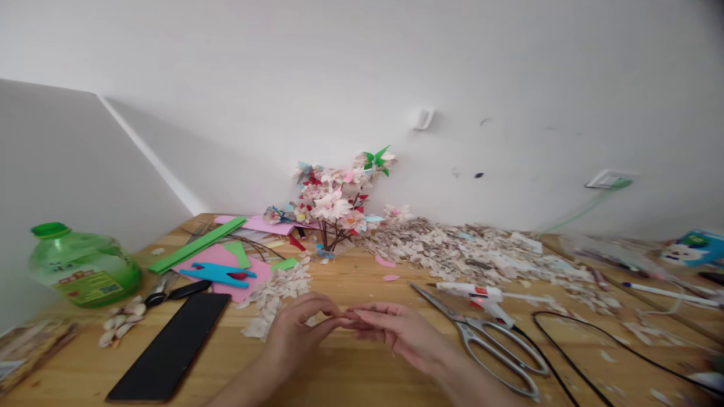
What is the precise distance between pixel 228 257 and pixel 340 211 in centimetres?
30.8

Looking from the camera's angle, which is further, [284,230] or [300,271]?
[284,230]

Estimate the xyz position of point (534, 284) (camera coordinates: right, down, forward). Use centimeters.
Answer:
(40.6, 26.0, 51.6)

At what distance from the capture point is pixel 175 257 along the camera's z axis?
357mm

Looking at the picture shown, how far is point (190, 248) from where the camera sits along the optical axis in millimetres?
386

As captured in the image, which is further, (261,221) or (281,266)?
(261,221)

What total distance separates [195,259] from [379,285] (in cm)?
43.1

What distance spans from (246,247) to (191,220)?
0.887ft

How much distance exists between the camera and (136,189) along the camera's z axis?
44.5 cm

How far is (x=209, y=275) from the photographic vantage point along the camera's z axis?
33.3 centimetres

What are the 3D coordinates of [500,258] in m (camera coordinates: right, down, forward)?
(0.379, 0.206, 0.585)

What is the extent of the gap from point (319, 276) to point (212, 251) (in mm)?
279

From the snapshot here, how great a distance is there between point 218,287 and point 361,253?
1.108ft

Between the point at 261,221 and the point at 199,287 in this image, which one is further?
the point at 261,221

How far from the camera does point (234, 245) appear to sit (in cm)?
43.4

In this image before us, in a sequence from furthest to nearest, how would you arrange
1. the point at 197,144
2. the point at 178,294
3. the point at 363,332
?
the point at 197,144 > the point at 178,294 > the point at 363,332

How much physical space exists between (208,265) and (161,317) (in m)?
0.12

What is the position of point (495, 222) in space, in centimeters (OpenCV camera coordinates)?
(48.9, 9.5, 78.4)

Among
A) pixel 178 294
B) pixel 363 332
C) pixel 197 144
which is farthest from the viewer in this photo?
pixel 197 144

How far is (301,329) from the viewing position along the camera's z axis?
0.20 m

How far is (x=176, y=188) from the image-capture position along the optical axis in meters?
0.49

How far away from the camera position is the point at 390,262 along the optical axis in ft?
1.63

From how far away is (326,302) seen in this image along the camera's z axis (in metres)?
0.23
